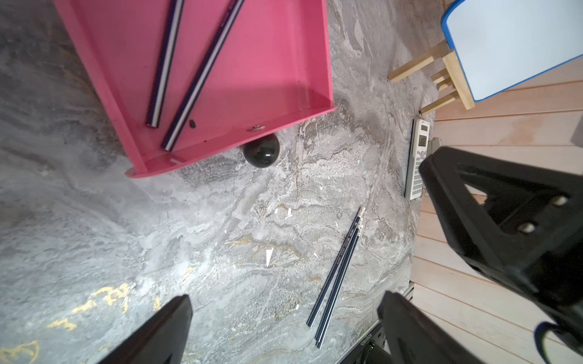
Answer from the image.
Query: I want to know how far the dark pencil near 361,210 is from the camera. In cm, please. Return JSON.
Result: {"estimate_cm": 33.6}
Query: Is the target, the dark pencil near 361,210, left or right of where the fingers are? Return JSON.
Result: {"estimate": "right"}
